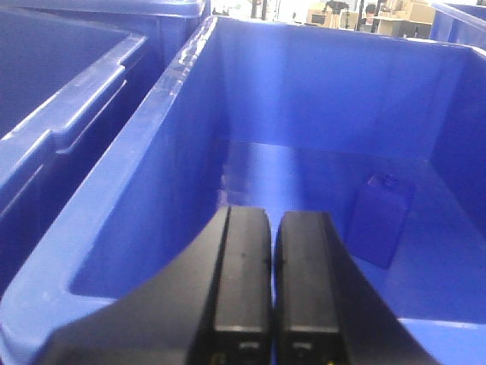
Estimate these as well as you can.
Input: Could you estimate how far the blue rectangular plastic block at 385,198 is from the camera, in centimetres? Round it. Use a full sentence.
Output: The blue rectangular plastic block at 385,198 sits 37 centimetres from the camera.
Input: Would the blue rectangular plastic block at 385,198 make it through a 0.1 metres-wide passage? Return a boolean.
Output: true
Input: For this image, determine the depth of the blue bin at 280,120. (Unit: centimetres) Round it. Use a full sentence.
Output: The z-distance from the camera to the blue bin at 280,120 is 58 centimetres.
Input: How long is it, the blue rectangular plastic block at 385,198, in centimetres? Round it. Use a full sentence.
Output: The maximum extent of the blue rectangular plastic block at 385,198 is roughly 8 centimetres.
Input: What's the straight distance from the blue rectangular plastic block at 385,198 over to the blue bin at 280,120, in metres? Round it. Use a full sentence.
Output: In the real scene, the blue rectangular plastic block at 385,198 and the blue bin at 280,120 are separated by 0.24 metres, point to point.
